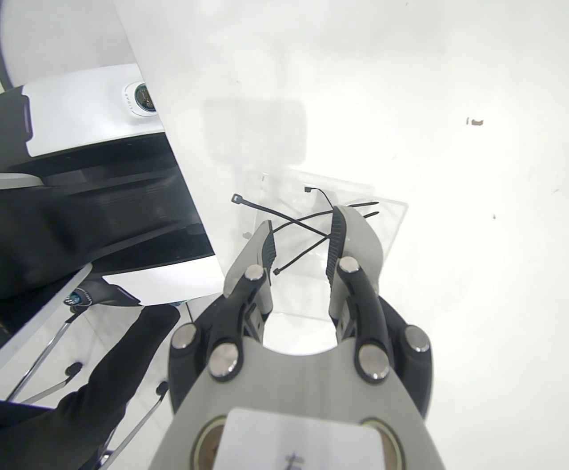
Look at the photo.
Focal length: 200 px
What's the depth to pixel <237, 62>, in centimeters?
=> 12.4 centimeters.
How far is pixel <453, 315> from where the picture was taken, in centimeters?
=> 19.5 centimeters.
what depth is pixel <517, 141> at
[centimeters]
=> 14.1 centimeters.
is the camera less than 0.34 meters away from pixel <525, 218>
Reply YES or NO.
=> YES.
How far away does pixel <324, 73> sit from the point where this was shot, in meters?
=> 0.127 meters.
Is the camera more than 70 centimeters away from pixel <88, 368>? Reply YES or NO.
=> YES.
